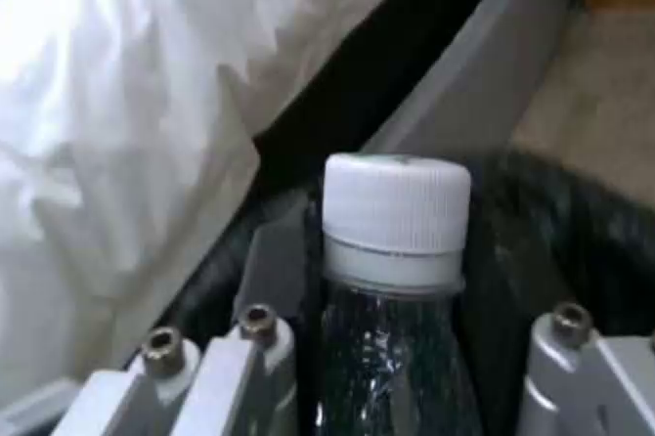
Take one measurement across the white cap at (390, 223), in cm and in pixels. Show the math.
True span ≈ 3.5 cm
Endpoints: (321, 217), (466, 230)
Span in the image = √((466 - 321)² + (230 - 217)²) = 146 px
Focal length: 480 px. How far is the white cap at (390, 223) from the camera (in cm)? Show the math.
Depth = focal length × true span / span in the image = 480 × 3.5 / 146 = 11.5 cm
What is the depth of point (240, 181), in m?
0.579
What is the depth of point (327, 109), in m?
0.710
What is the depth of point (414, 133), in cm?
75.7
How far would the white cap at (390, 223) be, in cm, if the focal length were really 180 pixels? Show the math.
Depth = focal length × true span / span in the image = 180 × 3.5 / 146 = 4.3 cm
